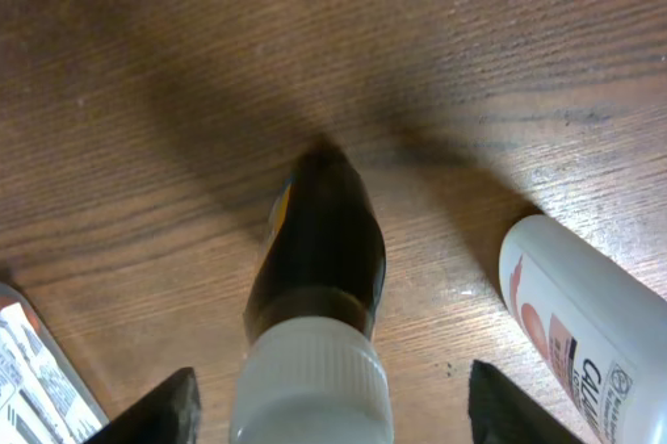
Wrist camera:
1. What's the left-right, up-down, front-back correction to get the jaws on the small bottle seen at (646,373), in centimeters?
Right: 7.7 centimeters; up: 0.1 centimeters; forward: 0.5 centimeters.
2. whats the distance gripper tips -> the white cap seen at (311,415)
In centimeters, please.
2.7 centimeters.
